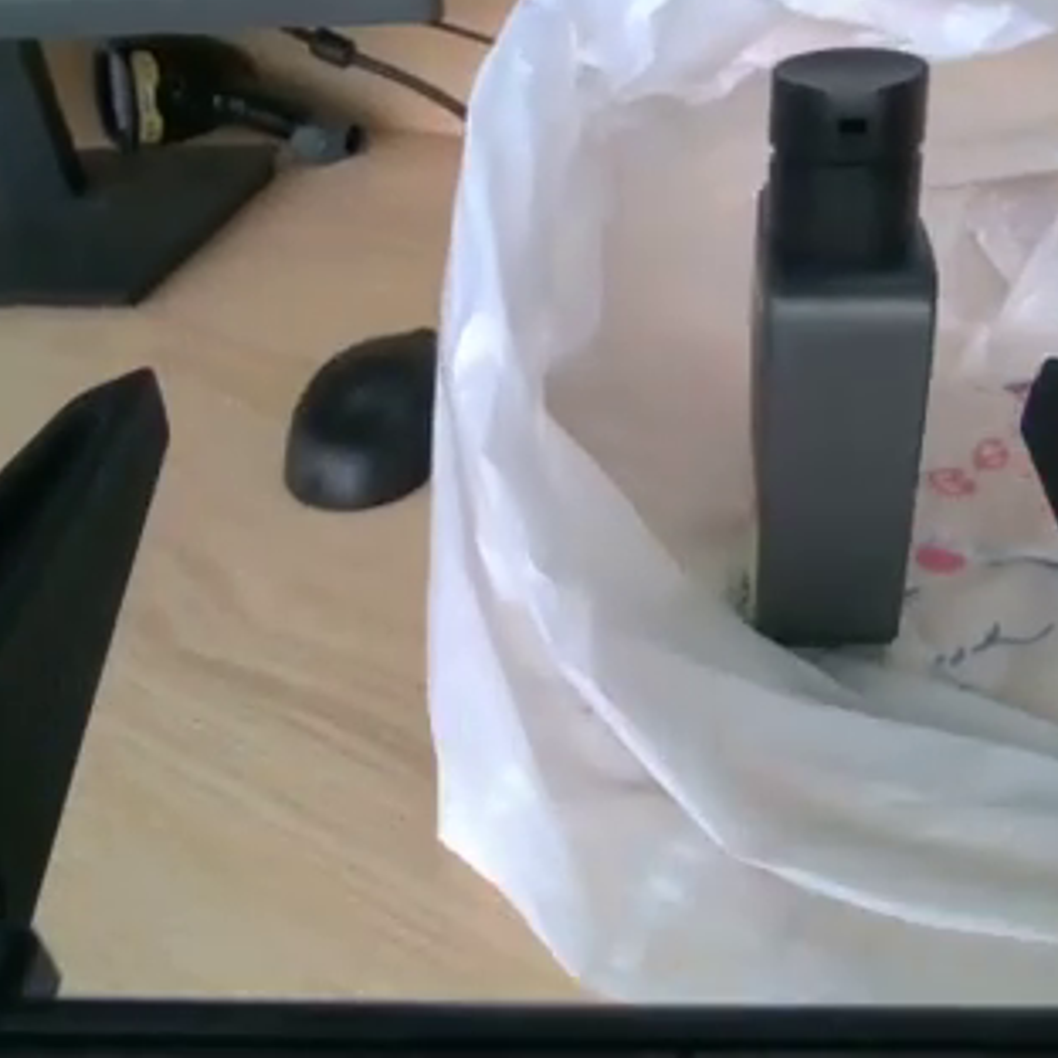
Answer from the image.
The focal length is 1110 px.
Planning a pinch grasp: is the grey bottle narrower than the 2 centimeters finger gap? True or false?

false

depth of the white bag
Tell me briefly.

From the viewpoint of this photo, the white bag is 25 centimeters away.

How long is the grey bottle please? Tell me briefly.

End to end, the grey bottle spans about 14 centimeters.

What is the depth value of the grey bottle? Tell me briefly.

The range from the camera to the grey bottle is 24 centimeters.

